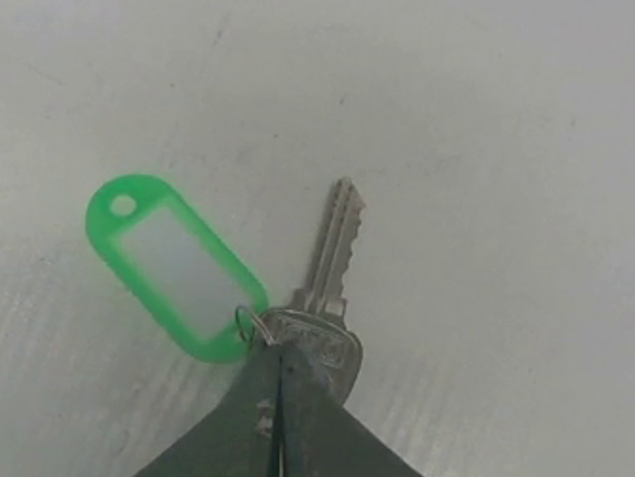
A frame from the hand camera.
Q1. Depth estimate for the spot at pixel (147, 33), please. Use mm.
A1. 178

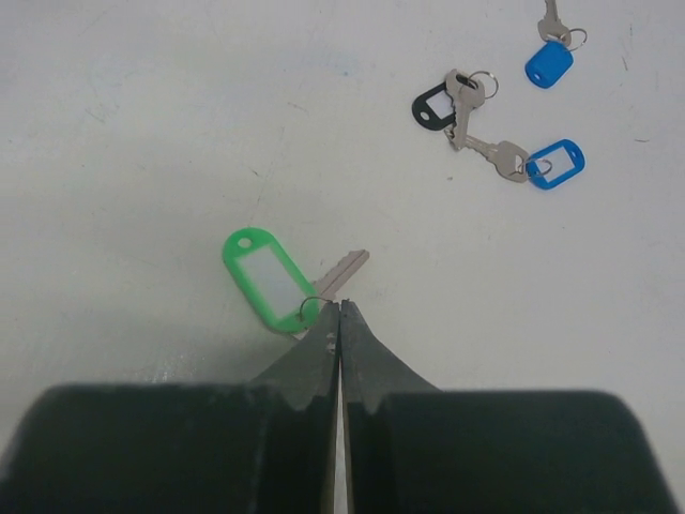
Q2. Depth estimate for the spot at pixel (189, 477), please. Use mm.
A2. 29

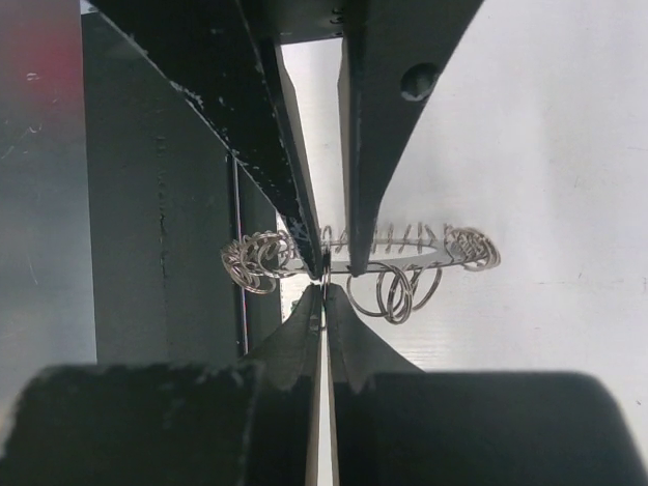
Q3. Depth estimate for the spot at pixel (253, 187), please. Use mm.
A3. 335

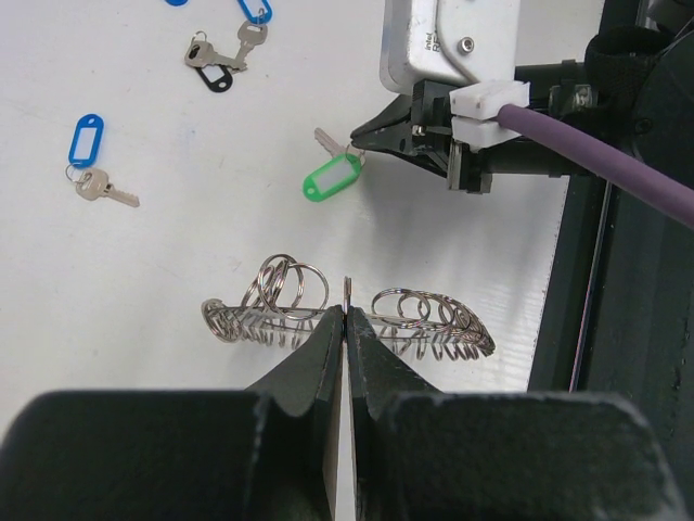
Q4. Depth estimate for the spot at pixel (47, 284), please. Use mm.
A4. 317

